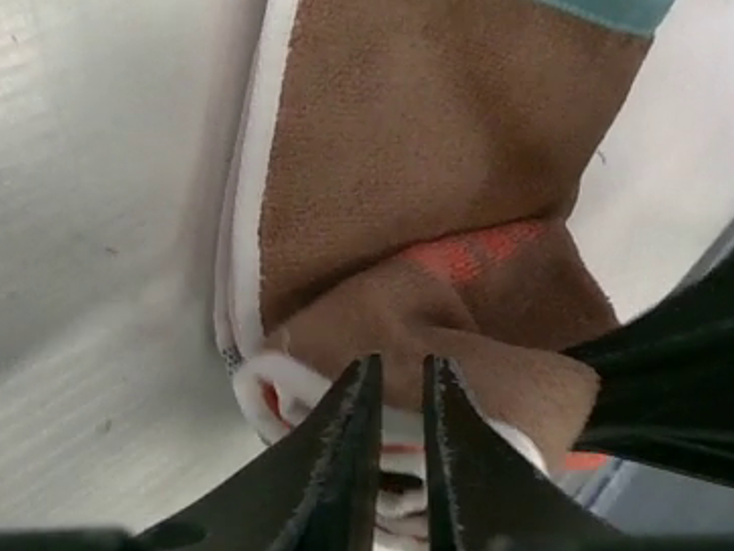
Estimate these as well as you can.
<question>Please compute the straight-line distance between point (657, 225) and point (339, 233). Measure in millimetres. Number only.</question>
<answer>255</answer>
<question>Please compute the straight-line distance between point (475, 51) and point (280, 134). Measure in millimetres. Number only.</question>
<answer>60</answer>
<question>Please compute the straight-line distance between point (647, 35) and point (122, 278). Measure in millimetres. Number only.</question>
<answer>179</answer>
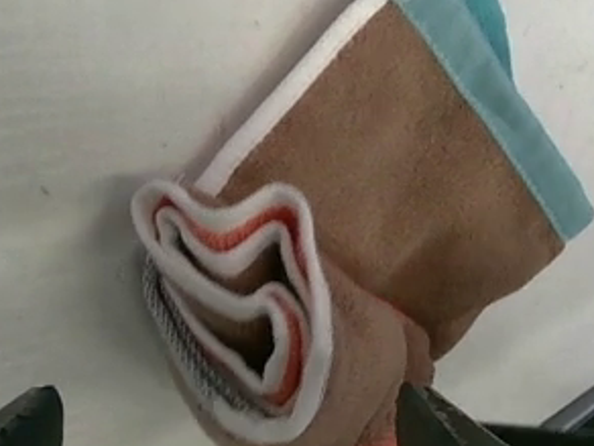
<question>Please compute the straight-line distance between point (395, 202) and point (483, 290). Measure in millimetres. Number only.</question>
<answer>53</answer>
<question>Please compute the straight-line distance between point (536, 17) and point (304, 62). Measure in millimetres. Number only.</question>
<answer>124</answer>
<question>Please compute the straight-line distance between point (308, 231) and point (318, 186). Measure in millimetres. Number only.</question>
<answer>47</answer>
